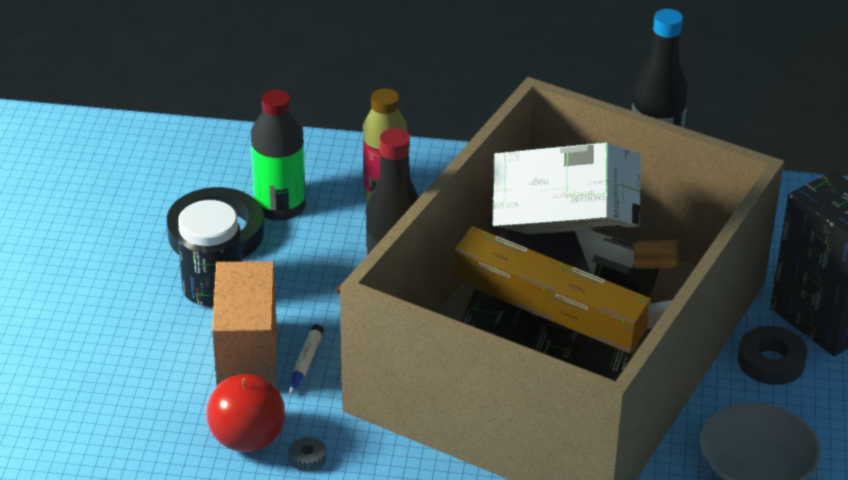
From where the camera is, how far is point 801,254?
2.134m

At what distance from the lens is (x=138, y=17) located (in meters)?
3.738

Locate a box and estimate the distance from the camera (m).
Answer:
(551,289), 2.034 m

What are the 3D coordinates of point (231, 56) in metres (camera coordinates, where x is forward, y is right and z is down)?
(3.647, -0.342, -0.326)

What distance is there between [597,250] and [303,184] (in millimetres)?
349

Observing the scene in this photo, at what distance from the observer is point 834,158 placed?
3440 mm

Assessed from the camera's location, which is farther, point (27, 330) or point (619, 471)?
point (27, 330)

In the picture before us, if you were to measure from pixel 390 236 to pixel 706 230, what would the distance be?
391mm

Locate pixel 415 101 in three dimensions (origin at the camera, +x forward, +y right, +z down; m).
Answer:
(3.550, -0.015, -0.240)

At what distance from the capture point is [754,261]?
7.110 ft

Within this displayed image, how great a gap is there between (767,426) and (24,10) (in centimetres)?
209.5

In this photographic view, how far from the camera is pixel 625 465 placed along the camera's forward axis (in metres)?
1.964

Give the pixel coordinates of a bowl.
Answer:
(759, 443)

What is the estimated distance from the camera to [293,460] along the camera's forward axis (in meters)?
2.020

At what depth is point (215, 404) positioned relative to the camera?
2.009 metres

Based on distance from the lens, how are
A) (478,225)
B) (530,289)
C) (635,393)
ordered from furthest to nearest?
(478,225) > (530,289) > (635,393)

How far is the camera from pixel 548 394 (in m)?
1.919

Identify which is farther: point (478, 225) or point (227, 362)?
point (478, 225)

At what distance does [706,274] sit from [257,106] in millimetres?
1653
